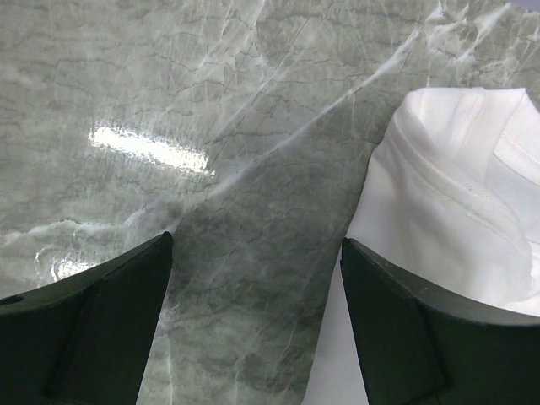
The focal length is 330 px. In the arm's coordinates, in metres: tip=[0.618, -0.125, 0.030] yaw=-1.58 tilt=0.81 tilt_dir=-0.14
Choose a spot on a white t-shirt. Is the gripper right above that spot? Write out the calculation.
White t-shirt: pixel (449, 210)
Where the gripper would land: (254, 240)
Gap right in the picture ≈ 0.087 m
Gap up in the picture ≈ 0.017 m
Picture right, in the arm's axes = (cos(yaw), sin(yaw)) = (cos(-1.58), sin(-1.58)) = (-0.009, -1.000)
Picture up, in the arm's axes = (-sin(yaw), cos(yaw)) = (1.000, -0.009)
Move = gap right · picture right + gap up · picture up = 0.087 · (-0.009, -1.000) + 0.017 · (1.000, -0.009) = (0.016, -0.087) m
Goal = tip + move = (0.618, -0.125) + (0.016, -0.087) = (0.634, -0.212) m
Distance to move = √(0.016² + (-0.087)²) = 0.088 m
Lined up (within 0.02 m)? 0.088 ≥ 0.02, so no
